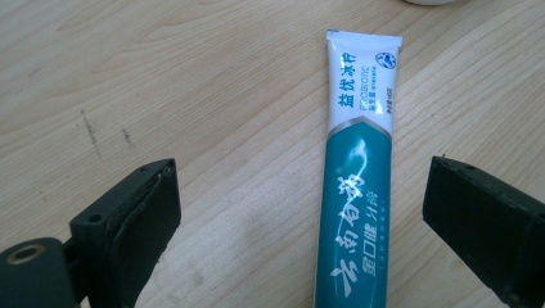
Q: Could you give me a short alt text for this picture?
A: A teal and white toothpaste tube lies on a light wood-grain surface between two black gripper fingers.
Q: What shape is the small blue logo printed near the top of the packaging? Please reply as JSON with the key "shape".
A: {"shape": "round"}
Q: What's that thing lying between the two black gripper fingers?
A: It is a tube of toothpaste with Chinese writing on it.
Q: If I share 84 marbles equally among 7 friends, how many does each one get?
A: 12 marbles
Q: camera to the spot at pixel x=212, y=26 distance pls
Roughly is fine.
A: around 20 cm
